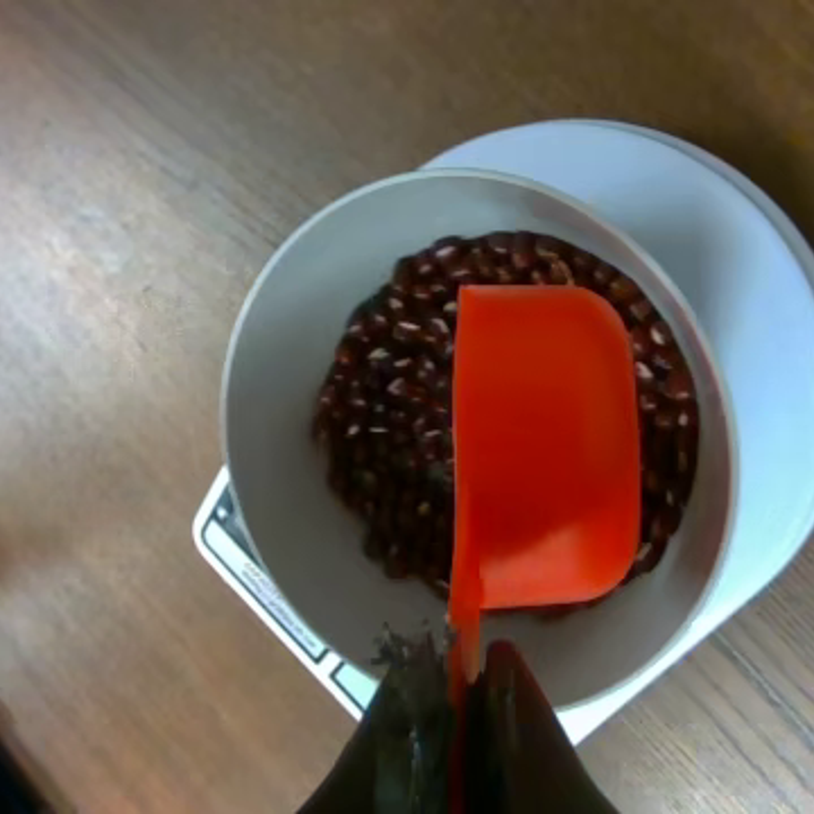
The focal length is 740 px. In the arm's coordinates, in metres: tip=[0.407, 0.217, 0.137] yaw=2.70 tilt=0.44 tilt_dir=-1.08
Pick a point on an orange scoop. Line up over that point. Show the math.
Orange scoop: pixel (546, 442)
Where the gripper would land: (638, 444)
Gap right in the image ~ 0.002 m
Gap up in the image ~ 0.025 m
Image right, in the arm's axes = (cos(yaw), sin(yaw)) = (cos(2.70), sin(2.70)) = (-0.904, 0.427)
Image up, in the arm's axes = (-sin(yaw), cos(yaw)) = (-0.427, -0.904)
Move = gap right * image right + gap up * image up = 0.002 * (-0.904, 0.427) + 0.025 * (-0.427, -0.904) = (-0.012, -0.022) m
Goal = tip + move = (0.407, 0.217) + (-0.012, -0.022) = (0.395, 0.195) m
Distance to move = sqrt((-0.012)**2 + (-0.022)**2) = 0.025 m
Already lined up (within 0.02 m)? 0.025 >= 0.02, so no
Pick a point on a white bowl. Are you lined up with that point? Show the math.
White bowl: pixel (281, 340)
Where the gripper would land: (638, 444)
Gap right in the image ~ -0.080 m
Gap up in the image ~ 0.034 m
Image right, in the arm's axes = (cos(yaw), sin(yaw)) = (cos(2.70), sin(2.70)) = (-0.904, 0.427)
Image up, in the arm's axes = (-sin(yaw), cos(yaw)) = (-0.427, -0.904)
Move = gap right * image right + gap up * image up = -0.080 * (-0.904, 0.427) + 0.034 * (-0.427, -0.904) = (0.058, -0.065) m
Goal = tip + move = (0.407, 0.217) + (0.058, -0.065) = (0.465, 0.152) m
Distance to move = sqrt(0.058**2 + (-0.065)**2) = 0.087 m
Lined up (within 0.02 m)? 0.087 >= 0.02, so no
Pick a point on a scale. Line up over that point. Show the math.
Scale: pixel (785, 365)
Where the gripper would land: (638, 444)
Gap right in the image ~ 0.039 m
Gap up in the image ~ 0.030 m
Image right, in the arm's axes = (cos(yaw), sin(yaw)) = (cos(2.70), sin(2.70)) = (-0.904, 0.427)
Image up, in the arm's axes = (-sin(yaw), cos(yaw)) = (-0.427, -0.904)
Move = gap right * image right + gap up * image up = 0.039 * (-0.904, 0.427) + 0.030 * (-0.427, -0.904) = (-0.048, -0.010) m
Goal = tip + move = (0.407, 0.217) + (-0.048, -0.010) = (0.359, 0.207) m
Distance to move = sqrt((-0.048)**2 + (-0.010)**2) = 0.049 m
Already lined up (within 0.02 m)? 0.049 >= 0.02, so no
